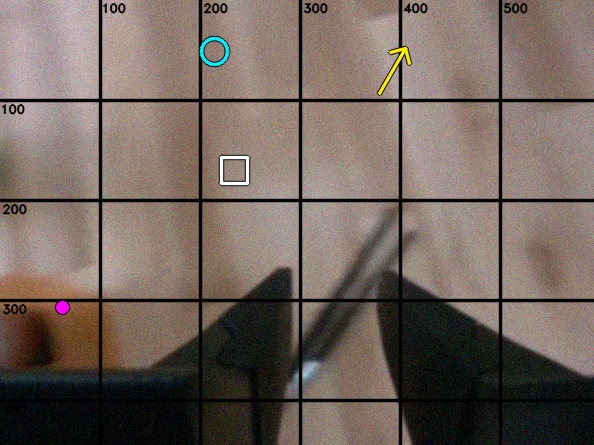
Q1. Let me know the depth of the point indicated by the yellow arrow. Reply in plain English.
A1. Around 290 millimetres.

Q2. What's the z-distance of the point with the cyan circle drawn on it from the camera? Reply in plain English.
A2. Maybe 297 millimetres.

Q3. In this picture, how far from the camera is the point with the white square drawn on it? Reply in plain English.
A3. It's 277 millimetres away.

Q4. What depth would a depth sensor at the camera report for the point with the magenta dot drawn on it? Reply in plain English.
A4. Somewhere near 232 millimetres.

